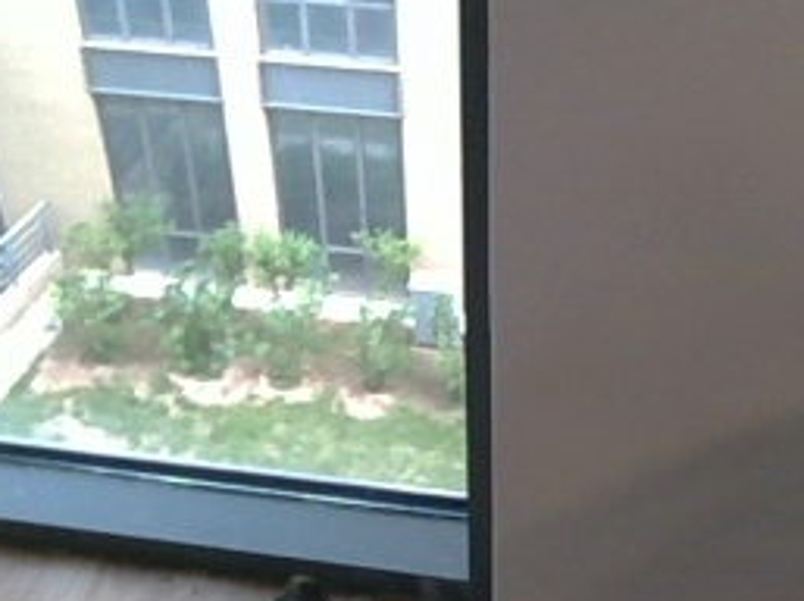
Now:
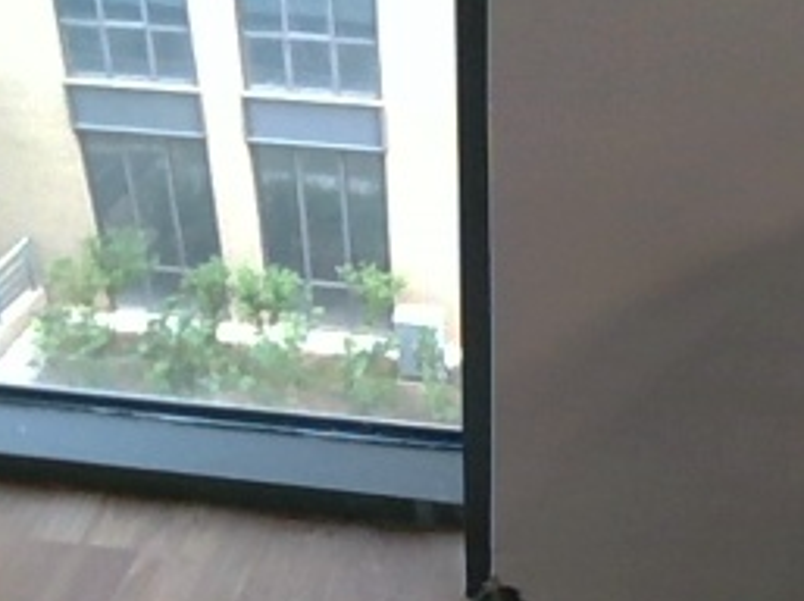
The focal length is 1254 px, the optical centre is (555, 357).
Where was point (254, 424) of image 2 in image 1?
[256, 487]
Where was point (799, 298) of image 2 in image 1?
out of view
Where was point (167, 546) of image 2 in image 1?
out of view
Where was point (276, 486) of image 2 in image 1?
[278, 557]
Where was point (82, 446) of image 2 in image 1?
[80, 509]
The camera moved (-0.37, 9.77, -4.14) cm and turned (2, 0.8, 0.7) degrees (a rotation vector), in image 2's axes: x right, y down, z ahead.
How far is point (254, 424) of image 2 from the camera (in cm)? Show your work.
Match in image 1: (256, 487)
Lens distortion: small
Without the rotation = (256, 487) rotated by (-2, -0.8, -0.7) degrees = (238, 536)
Parallax in y = 536 − 424 = 112 px
Pixels from centre = 536 − 357 = 179 px
Depth = (focal length × move down − pixels from centre × move ahead) / parallax = (1254 × 9.77 − 179 × (-4.14)) / 112 = (12251.58 − (-741.06)) / 112 = 12992.64 / 112 = 116.0 cm
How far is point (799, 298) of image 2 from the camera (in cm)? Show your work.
Match in image 1: out of view, so can't triangulate
Depth by eye ≈ 56.8 cm
